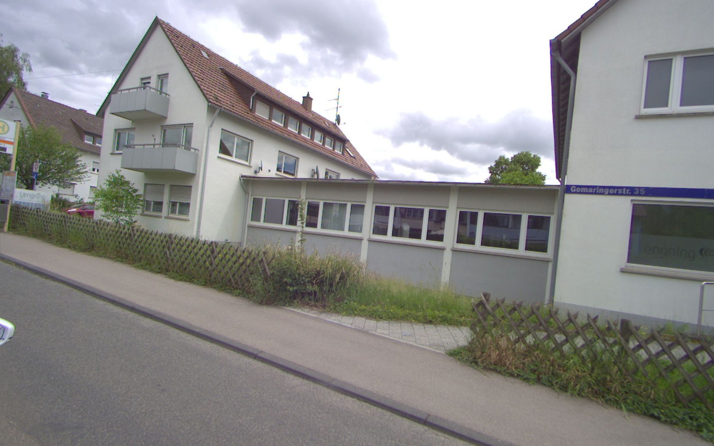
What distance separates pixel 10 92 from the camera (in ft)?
127

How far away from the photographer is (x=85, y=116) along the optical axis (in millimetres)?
45090

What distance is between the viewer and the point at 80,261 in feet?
27.0

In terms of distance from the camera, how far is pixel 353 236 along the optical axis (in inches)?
642

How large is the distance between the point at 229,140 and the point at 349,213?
10104mm

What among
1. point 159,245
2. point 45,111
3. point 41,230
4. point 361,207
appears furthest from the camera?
point 45,111

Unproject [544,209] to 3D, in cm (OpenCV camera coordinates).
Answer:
(645, -78, 1272)

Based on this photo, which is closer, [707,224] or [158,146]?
[707,224]

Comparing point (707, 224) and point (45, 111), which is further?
point (45, 111)

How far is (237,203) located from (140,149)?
16.4ft

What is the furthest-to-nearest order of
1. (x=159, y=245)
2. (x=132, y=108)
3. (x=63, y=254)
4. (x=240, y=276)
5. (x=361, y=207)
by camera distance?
1. (x=132, y=108)
2. (x=361, y=207)
3. (x=63, y=254)
4. (x=159, y=245)
5. (x=240, y=276)

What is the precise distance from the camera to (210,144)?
686 inches

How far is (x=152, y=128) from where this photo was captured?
19.1 meters

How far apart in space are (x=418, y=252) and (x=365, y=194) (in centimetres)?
345

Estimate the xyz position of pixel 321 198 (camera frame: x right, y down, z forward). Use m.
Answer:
(-1.75, -1.57, 17.33)

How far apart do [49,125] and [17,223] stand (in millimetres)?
36534

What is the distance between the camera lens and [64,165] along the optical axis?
3431cm

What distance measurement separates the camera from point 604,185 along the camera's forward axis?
27.9 ft

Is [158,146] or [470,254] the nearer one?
[470,254]

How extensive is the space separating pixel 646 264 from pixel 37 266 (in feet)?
41.7

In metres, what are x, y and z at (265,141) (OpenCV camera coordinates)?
(-5.21, -4.94, 20.47)

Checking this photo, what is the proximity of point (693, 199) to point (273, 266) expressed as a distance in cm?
880

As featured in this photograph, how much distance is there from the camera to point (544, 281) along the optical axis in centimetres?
1259
